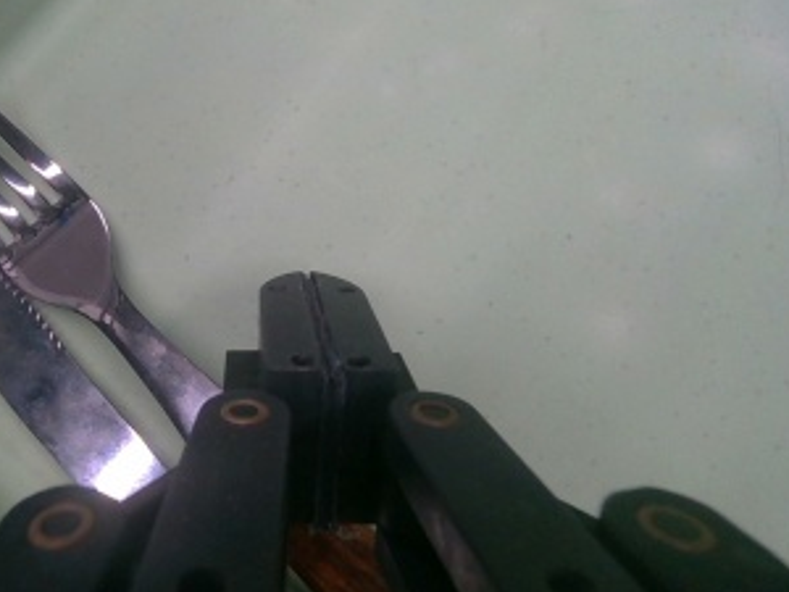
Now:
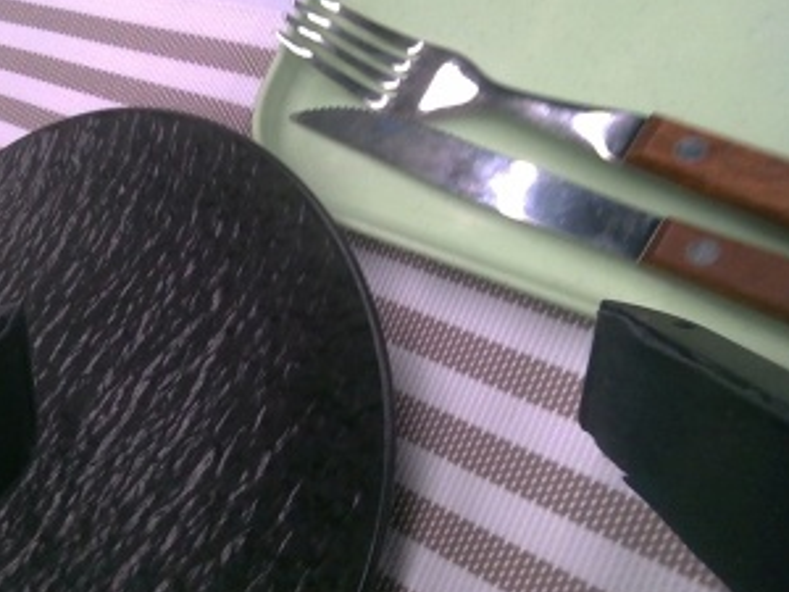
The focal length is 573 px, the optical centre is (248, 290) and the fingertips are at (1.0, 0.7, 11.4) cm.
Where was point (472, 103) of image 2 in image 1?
[92, 301]
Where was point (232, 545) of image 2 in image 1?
out of view
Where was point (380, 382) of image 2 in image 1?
out of view
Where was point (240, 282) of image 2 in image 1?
out of view
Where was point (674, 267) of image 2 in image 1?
out of view
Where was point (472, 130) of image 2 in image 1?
[82, 334]
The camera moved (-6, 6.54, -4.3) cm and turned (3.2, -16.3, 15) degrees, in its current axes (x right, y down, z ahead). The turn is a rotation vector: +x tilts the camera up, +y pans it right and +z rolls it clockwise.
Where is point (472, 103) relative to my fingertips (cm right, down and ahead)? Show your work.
In image 1: (92, 301)
Lens distortion: small
With the camera's turn undone = (92, 301) rotated by (-3.2, 16.3, -15) degrees = (269, 350)
Shift in y = 350 - 103 = 247 px
Pixels from centre = 350 - 290 = 60 px
Depth = (focal length * move down - pixels from centre * move ahead) / shift = (573 * 6.54 - 60 * (-4.3)) / 247 = (3747.42 - (-258)) / 247 = 4005.42 / 247 = 16.2 cm
Right of the camera = (x - centre x) * depth / focal length = (472 - 248) * 16.2 / 573 = 6.3 cm
Down from the camera = (y - centre y) * depth / focal length = (103 - 290) * 16.2 / 573 = -5.3 cm
Offset = (right, down, depth) - fingertips = (6.3, -5.3, 16.2) - (1.0, 0.7, 11.4) = (5.3, -6.0, 4.8) cm
Between the fingers? no
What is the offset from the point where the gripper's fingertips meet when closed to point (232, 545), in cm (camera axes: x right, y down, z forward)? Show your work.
In image 1: out of view, so can't triangulate
Depth by eye: about 15.5 cm
Right of the camera = (x - centre x) * depth / focal length = (232 - 248) * 15.5 / 573 = -0.4 cm
Down from the camera = (y - centre y) * depth / focal length = (545 - 290) * 15.5 / 573 = 6.9 cm
Offset = (right, down, depth) - fingertips = (-0.4, 6.9, 15.5) - (1.0, 0.7, 11.4) = (-1.4, 6.2, 4.1) cm
Between the fingers? no
